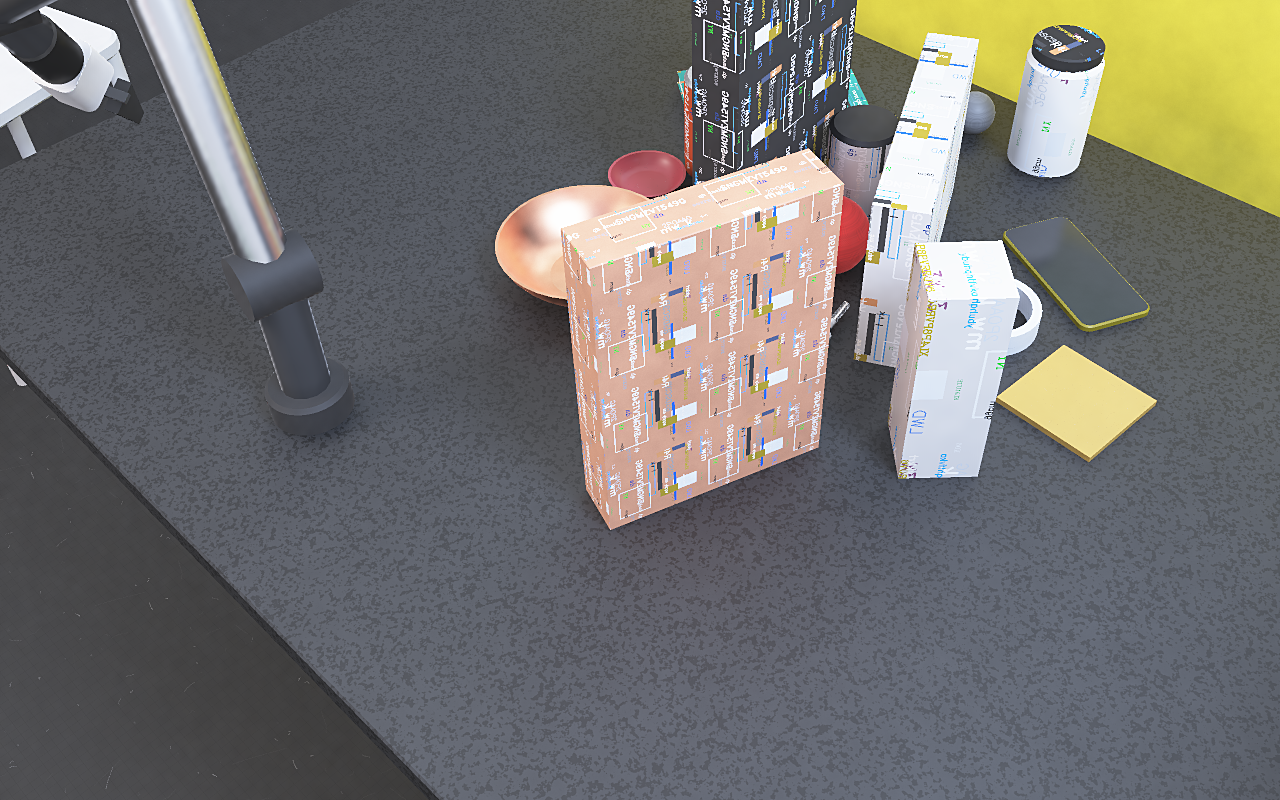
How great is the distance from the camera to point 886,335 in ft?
3.928

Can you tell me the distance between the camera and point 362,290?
52.22 inches

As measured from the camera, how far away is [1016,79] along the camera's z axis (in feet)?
5.457

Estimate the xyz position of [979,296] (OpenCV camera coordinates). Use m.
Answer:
(0.257, -0.078, 0.978)

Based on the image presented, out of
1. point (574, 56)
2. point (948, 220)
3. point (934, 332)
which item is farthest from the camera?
point (574, 56)

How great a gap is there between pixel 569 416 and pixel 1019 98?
0.612 m

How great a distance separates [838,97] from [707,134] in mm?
189

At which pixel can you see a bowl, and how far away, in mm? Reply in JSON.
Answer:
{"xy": [647, 173], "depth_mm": 1442}

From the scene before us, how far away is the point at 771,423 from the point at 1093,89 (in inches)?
21.68

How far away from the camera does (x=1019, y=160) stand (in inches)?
55.70

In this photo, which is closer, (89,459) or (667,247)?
(667,247)

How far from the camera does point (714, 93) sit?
120.8cm

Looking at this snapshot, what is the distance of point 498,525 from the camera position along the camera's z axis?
1107 millimetres

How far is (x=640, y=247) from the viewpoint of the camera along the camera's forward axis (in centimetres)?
90.3

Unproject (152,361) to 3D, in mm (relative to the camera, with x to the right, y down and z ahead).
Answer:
(-476, -38, 1263)

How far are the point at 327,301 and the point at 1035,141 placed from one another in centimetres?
76.6

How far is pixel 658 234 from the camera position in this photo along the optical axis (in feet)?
2.994

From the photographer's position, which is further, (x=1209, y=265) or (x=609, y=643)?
(x=1209, y=265)
